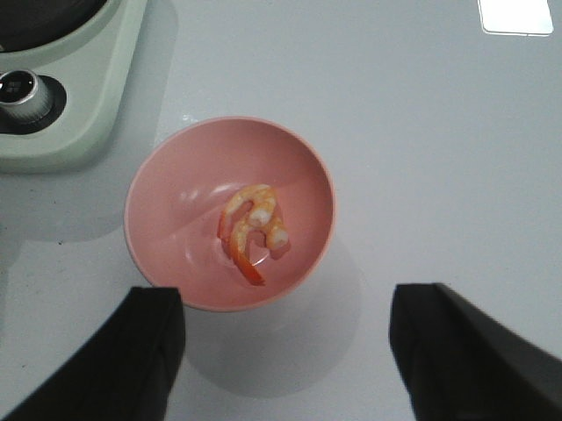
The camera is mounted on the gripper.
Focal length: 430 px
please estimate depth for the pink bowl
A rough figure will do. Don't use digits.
three hundred eighteen millimetres
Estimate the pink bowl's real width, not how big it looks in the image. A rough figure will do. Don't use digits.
one hundred thirty-three millimetres
